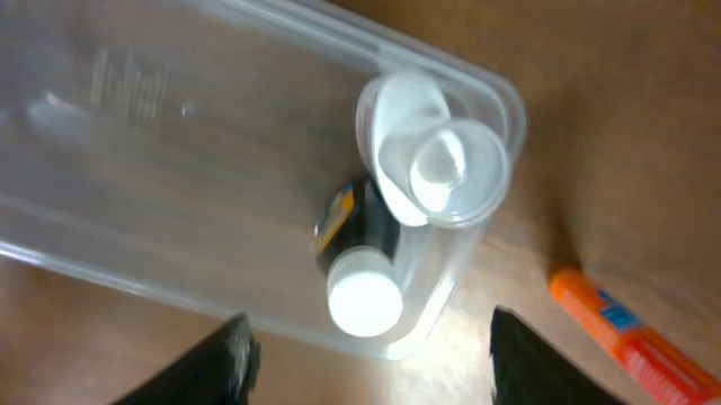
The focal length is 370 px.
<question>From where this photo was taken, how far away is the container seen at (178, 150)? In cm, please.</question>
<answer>23.9 cm</answer>
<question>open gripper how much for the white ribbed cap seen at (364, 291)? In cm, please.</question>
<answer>2.8 cm</answer>
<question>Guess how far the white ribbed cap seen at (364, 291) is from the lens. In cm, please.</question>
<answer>14.3 cm</answer>
